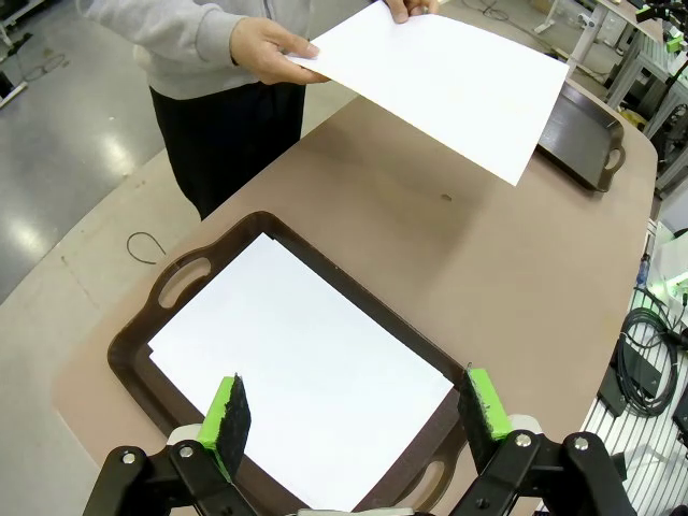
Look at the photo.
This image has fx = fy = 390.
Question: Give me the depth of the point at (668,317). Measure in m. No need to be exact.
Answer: about 0.66 m

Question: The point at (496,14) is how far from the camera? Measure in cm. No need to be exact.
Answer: about 266 cm

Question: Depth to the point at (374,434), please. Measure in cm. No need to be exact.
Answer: about 41 cm

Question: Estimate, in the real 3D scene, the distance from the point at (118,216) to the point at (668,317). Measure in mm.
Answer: about 1981 mm

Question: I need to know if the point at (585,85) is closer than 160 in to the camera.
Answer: yes

